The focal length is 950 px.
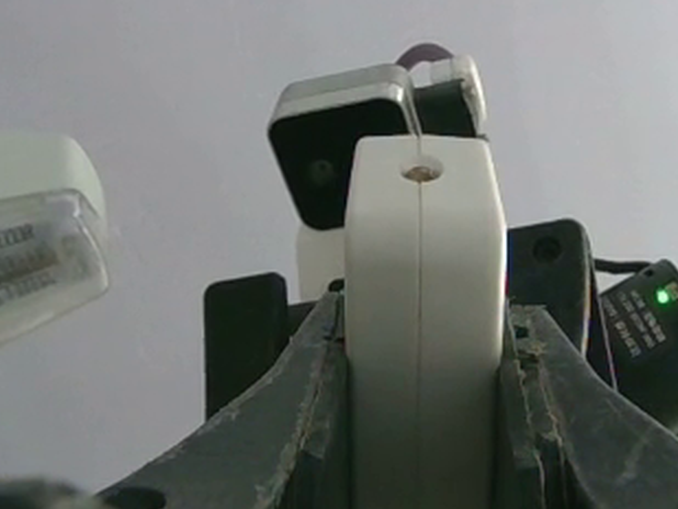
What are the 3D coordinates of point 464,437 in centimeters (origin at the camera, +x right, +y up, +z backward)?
(1.6, -2.3, -11.9)

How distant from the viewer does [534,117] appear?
837 mm

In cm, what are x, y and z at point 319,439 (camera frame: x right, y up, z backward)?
(-0.2, -1.8, -9.5)

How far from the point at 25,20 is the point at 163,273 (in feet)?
0.765

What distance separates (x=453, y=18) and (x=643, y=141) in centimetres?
21.0

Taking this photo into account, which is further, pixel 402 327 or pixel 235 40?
pixel 235 40

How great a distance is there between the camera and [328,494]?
0.097 metres

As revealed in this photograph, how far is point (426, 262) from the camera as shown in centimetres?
11.2

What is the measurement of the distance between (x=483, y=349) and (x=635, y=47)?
79.2 centimetres

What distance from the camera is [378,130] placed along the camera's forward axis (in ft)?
0.895

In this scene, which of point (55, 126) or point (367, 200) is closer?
point (367, 200)

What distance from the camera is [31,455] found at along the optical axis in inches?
32.43

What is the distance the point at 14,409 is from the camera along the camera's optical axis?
0.818 m

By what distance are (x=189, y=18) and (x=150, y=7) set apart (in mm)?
33

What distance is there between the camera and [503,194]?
2.761ft

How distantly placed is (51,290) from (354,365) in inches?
7.73

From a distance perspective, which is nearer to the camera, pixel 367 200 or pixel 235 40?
pixel 367 200

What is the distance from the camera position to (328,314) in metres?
0.139

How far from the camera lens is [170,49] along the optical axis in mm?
807

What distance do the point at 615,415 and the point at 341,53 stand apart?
0.747 meters

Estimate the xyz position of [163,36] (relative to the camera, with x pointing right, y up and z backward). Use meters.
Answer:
(-0.144, 0.183, -0.806)
